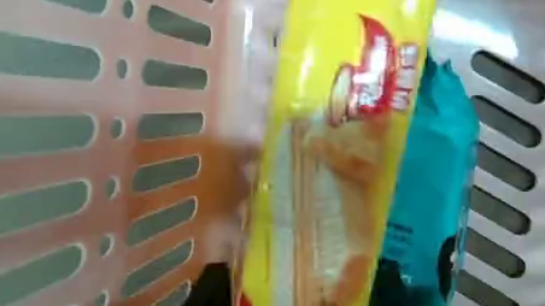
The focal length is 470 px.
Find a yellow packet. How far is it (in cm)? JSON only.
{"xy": [343, 127], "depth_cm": 9.9}
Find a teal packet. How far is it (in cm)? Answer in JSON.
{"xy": [441, 149], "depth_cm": 14.7}
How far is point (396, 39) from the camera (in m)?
0.100
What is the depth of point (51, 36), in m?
0.097
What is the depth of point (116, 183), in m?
0.127
